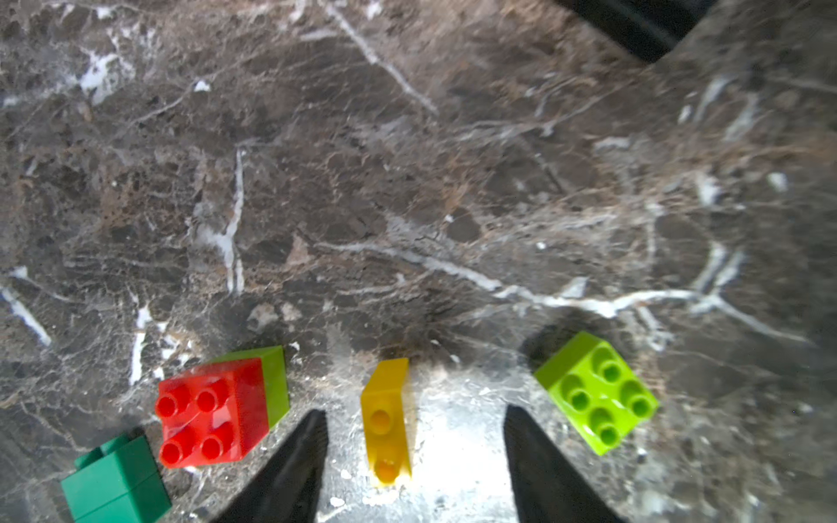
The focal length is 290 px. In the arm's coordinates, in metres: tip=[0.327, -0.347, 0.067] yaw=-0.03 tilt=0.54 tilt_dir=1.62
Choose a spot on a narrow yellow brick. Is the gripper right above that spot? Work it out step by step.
Narrow yellow brick: pixel (387, 425)
Where the gripper would land: (415, 378)
Gap right in the image ≈ -0.009 m
Gap up in the image ≈ -0.006 m
Image right, in the arm's axes = (cos(yaw), sin(yaw)) = (cos(-0.03), sin(-0.03)) = (1.000, -0.030)
Image up, in the arm's axes = (-sin(yaw), cos(yaw)) = (0.030, 1.000)
Move = gap right * image right + gap up * image up = -0.009 * (1.000, -0.030) + (-0.006) * (0.030, 1.000) = (-0.009, -0.006) m
Target = tip + move = (0.327, -0.347) + (-0.009, -0.006) = (0.318, -0.353) m
Length of the move = sqrt((-0.009)^2 + (-0.006)^2) = 0.011 m
Lined up (within 0.02 m)? 0.011 < 0.02, so yes
